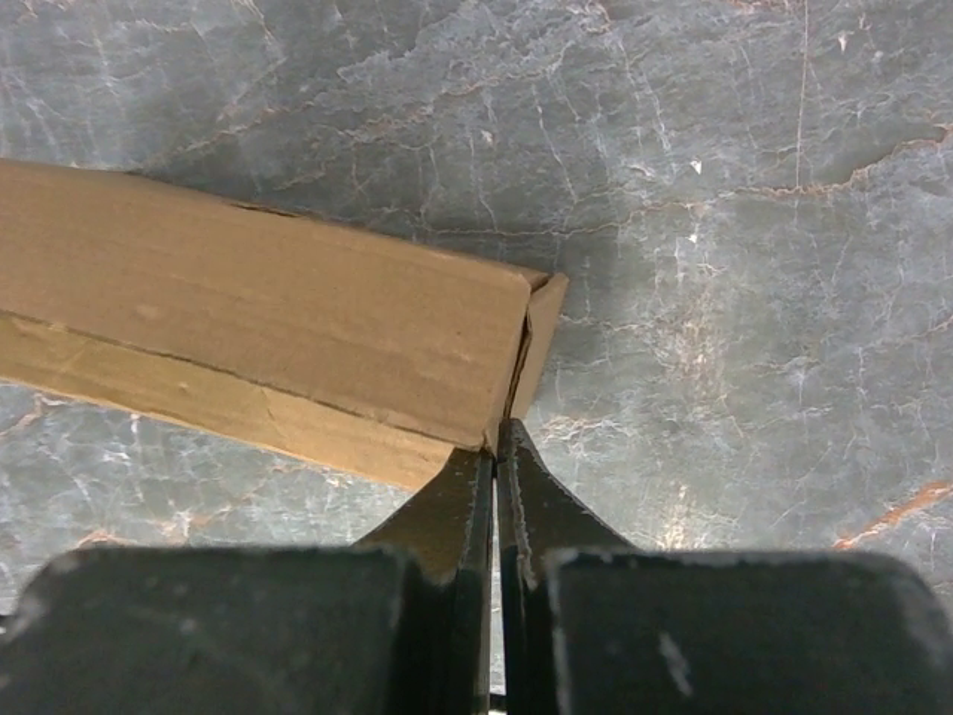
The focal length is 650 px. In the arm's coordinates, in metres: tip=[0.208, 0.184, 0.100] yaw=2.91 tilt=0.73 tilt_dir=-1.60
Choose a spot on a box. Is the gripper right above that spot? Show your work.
Box: at (337, 343)
Going straight down, the gripper lands at: (542, 361)
Gap right in the image ≈ -0.027 m
Gap up in the image ≈ 0.024 m
Image right, in the arm's axes = (cos(yaw), sin(yaw)) = (cos(2.91), sin(2.91)) = (-0.973, 0.230)
Image up, in the arm's axes = (-sin(yaw), cos(yaw)) = (-0.230, -0.973)
Move = gap right × image right + gap up × image up = -0.027 × (-0.973, 0.230) + 0.024 × (-0.230, -0.973) = (0.021, -0.030) m
Goal = tip + move = (0.208, 0.184) + (0.021, -0.030) = (0.229, 0.154) m
Distance to move = √(0.021² + (-0.030)²) = 0.037 m
Lined up (within 0.02 m)? 0.037 ≥ 0.02, so no
